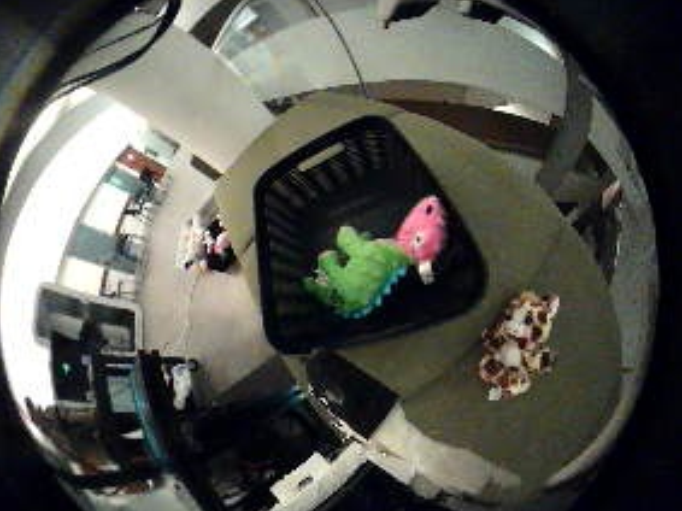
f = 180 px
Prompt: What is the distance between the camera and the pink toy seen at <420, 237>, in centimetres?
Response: About 20.1 centimetres.

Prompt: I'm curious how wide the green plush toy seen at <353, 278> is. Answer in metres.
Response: About 0.118 metres.

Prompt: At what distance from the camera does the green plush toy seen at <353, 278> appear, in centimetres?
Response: About 27.5 centimetres.

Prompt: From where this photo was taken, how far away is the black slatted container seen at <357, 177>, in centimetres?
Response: About 40.9 centimetres.

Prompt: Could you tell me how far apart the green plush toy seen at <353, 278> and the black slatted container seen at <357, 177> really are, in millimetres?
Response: About 286 millimetres.

